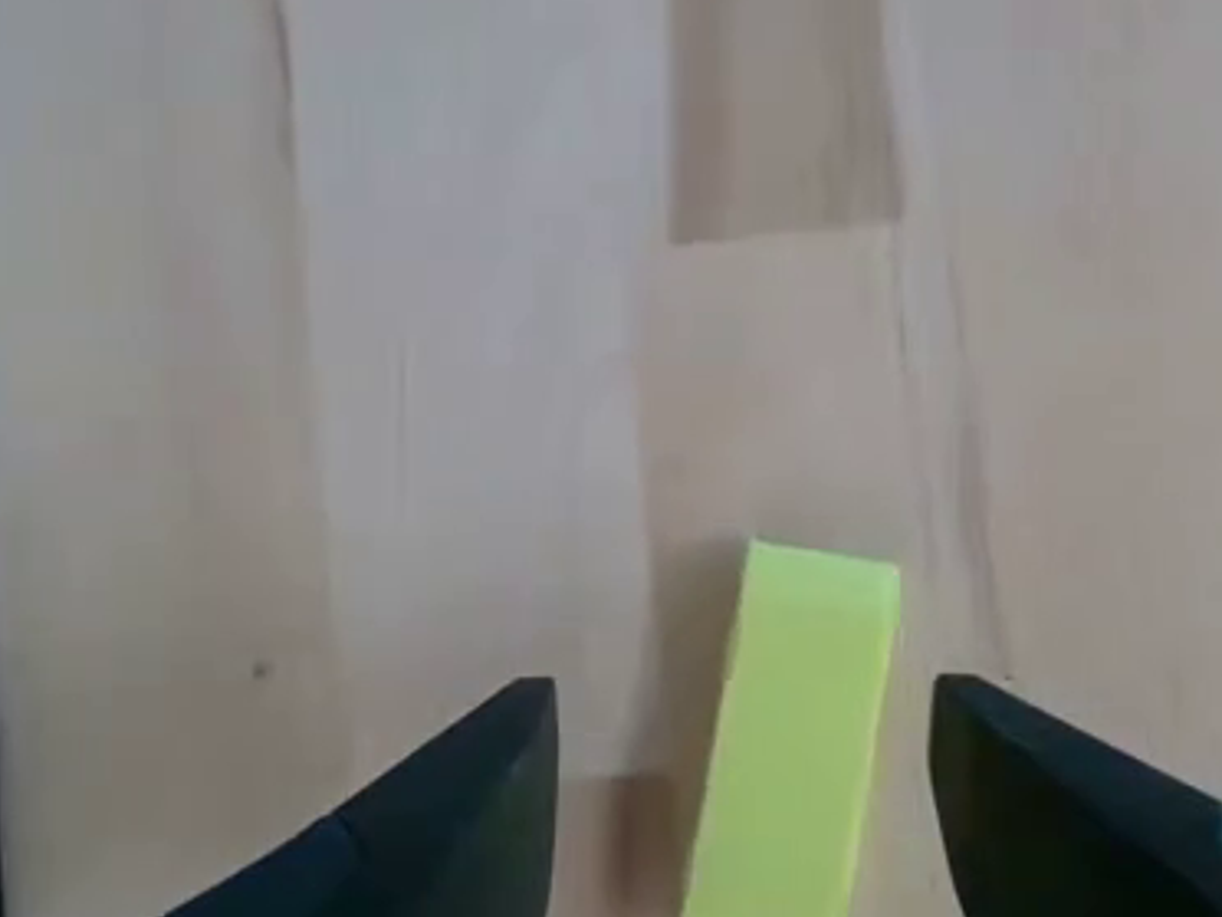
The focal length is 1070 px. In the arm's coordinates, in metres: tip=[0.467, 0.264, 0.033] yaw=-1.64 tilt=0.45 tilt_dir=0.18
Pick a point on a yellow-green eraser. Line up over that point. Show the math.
Yellow-green eraser: pixel (793, 751)
Going straight down, the gripper lands at: (765, 698)
Error right in the image ≈ 0.003 m
Error up in the image ≈ -0.007 m
Image right, in the arm's axes = (cos(yaw), sin(yaw)) = (cos(-1.64), sin(-1.64)) = (-0.069, -0.998)
Image up, in the arm's axes = (-sin(yaw), cos(yaw)) = (0.998, -0.069)
Move = error right × image right + error up × image up = 0.003 × (-0.069, -0.998) + (-0.007) × (0.998, -0.069) = (-0.007, -0.003) m
Target = tip + move = (0.467, 0.264) + (-0.007, -0.003) = (0.460, 0.261) m
Length of the move = √((-0.007)² + (-0.003)²) = 0.008 m
Lined up before moving (within 0.02 m)? 0.008 < 0.02, so yes
